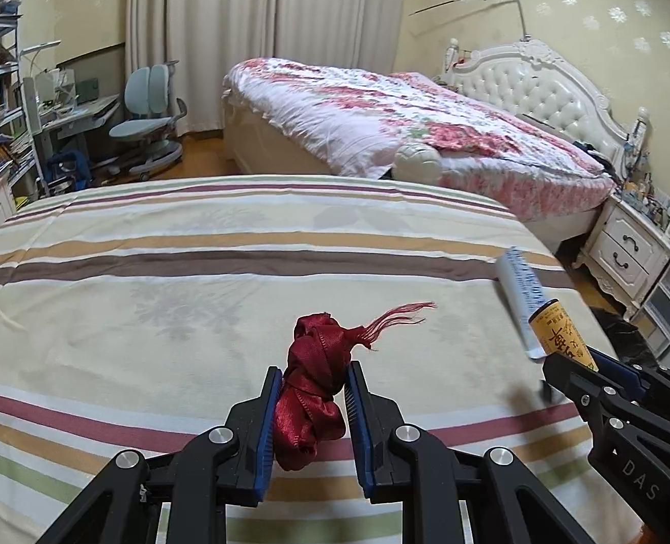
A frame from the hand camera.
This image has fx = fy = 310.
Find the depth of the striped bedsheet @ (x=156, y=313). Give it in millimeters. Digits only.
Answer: 183
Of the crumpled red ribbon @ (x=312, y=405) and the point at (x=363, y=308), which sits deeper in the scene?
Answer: point at (x=363, y=308)
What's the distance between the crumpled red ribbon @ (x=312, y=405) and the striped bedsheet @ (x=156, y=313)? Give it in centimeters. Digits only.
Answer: 14.1
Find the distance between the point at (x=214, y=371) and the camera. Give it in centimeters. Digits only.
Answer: 15.7
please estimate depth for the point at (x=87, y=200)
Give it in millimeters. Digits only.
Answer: 303
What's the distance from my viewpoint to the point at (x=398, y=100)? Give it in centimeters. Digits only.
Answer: 99.6
